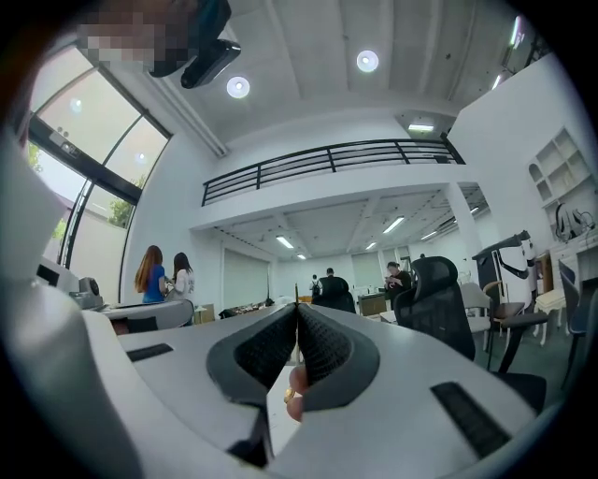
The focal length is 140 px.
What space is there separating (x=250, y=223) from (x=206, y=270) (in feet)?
5.073

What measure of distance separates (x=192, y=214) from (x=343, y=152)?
133.87 inches

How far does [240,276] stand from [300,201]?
11.025 feet

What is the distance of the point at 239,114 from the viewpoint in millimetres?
3241

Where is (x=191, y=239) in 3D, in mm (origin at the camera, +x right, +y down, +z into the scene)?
(-2312, 67, 2571)

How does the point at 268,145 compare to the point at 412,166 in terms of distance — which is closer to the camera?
the point at 412,166

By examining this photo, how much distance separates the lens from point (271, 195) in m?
2.292

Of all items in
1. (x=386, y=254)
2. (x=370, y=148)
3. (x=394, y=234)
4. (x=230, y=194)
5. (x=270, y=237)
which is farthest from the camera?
(x=386, y=254)

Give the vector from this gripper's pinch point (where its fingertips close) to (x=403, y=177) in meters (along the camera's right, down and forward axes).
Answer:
(1.696, -1.025, 1.794)

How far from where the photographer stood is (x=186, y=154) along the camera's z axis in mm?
2479

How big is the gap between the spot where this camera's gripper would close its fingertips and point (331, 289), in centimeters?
109.6

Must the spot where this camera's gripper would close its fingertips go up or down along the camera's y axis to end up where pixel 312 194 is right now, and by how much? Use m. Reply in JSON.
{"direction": "up", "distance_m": 0.721}

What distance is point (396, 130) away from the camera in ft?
8.249

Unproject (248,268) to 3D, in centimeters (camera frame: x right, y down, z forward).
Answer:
(-180.6, 112.5, 470.7)

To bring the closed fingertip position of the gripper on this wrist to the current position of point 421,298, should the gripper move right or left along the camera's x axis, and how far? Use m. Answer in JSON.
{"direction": "right", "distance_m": 0.516}

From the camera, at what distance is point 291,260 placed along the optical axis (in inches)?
252.79

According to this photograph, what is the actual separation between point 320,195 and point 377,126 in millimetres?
2599

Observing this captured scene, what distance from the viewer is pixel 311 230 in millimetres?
3896

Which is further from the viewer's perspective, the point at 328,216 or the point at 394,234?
the point at 394,234

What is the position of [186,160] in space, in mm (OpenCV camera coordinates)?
(-2608, -1759, 2493)

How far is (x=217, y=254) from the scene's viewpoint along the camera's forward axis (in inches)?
131.57

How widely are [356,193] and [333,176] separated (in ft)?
1.527

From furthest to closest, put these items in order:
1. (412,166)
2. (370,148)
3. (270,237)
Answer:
1. (270,237)
2. (370,148)
3. (412,166)

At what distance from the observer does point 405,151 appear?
7.367 ft

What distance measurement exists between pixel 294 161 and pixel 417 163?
8.195 ft

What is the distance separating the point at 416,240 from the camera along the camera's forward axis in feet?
17.993
